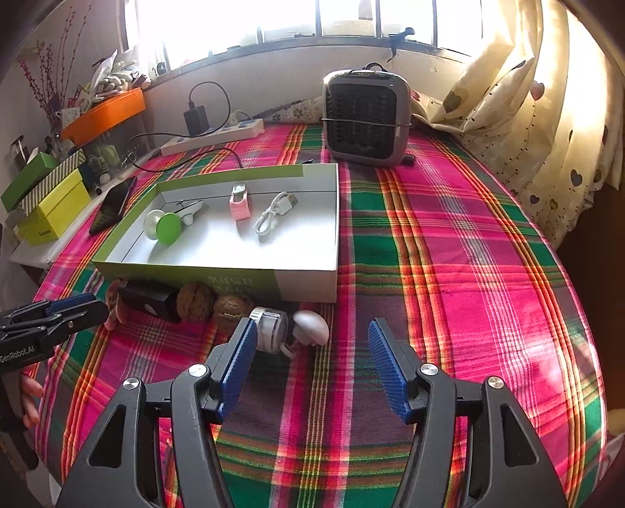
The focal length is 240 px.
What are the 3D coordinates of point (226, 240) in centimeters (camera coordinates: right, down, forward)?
(-8.1, -2.1, 22.1)

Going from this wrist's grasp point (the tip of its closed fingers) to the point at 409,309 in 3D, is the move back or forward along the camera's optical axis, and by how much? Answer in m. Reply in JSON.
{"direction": "forward", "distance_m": 0.030}

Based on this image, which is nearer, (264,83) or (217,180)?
(217,180)

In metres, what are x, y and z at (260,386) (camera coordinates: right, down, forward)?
(-0.030, 0.076, 0.131)

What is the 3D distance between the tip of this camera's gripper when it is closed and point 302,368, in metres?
0.031

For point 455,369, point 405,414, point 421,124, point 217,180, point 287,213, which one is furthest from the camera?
point 421,124

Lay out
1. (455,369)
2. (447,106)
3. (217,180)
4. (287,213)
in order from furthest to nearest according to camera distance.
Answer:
(447,106), (217,180), (287,213), (455,369)

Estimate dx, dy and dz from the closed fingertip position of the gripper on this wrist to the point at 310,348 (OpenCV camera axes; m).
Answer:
(-0.001, 0.019, 0.018)

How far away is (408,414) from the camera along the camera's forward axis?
0.201 ft

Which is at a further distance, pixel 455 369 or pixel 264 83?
pixel 264 83

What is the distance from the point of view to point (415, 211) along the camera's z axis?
234mm

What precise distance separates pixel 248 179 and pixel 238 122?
342mm

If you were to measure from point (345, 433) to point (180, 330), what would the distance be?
5.36 inches

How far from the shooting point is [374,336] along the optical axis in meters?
0.109

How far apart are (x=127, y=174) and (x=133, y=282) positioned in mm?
515

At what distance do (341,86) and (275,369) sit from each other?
312mm

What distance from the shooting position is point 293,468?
95mm

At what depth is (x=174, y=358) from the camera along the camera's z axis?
0.470ft

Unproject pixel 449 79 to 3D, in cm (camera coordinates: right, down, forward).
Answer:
(33.7, -44.2, 38.0)

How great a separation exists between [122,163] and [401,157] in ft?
2.223

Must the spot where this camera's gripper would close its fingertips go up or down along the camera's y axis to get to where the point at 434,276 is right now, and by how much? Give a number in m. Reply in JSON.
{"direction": "up", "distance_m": 0.025}

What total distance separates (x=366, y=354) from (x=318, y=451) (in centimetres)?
6.7

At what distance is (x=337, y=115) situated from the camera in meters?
0.273

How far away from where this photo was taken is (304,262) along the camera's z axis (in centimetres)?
19.5

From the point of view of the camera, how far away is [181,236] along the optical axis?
234 millimetres

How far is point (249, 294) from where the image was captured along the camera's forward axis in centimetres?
16.7

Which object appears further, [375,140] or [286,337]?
[375,140]
